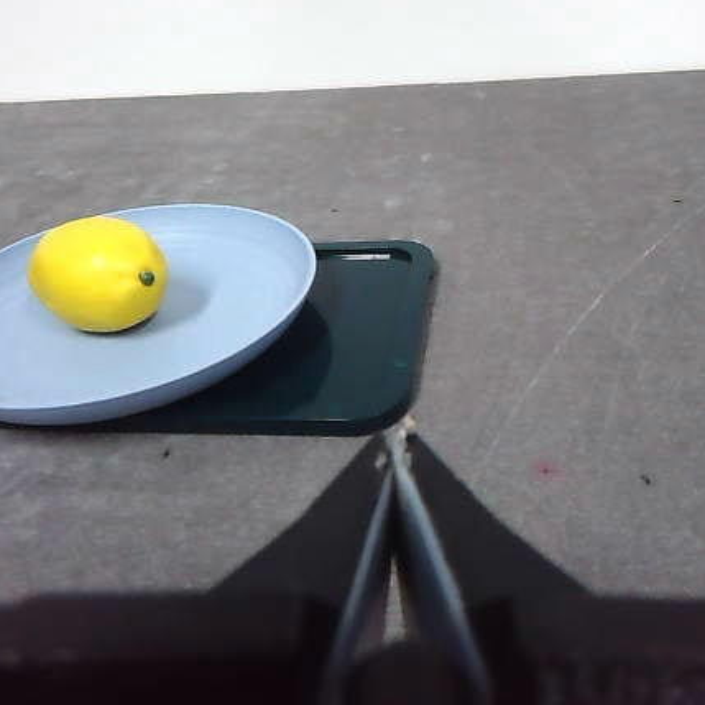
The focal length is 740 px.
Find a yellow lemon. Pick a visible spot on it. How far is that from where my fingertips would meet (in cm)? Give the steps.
Where the fingertips would meet: pixel (400, 486), depth ~ 12.3 cm
Yellow lemon: pixel (97, 273), depth ~ 34.8 cm
Ahead = object depth - fingertip depth = 34.8 - 12.3 = 22.5 cm
Right of the fingertips ~ -14.0 cm
Down from the fingertips ~ -4.6 cm
Total distance = sqrt(ahead**2 + right**2 + down**2) = sqrt(22.5**2 + (-14.0)**2 + (-4.6)**2) = 26.9 cm
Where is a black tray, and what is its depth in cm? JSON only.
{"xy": [339, 375], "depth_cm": 34.2}
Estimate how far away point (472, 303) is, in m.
0.39
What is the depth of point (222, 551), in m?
0.27
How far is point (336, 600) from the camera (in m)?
0.08
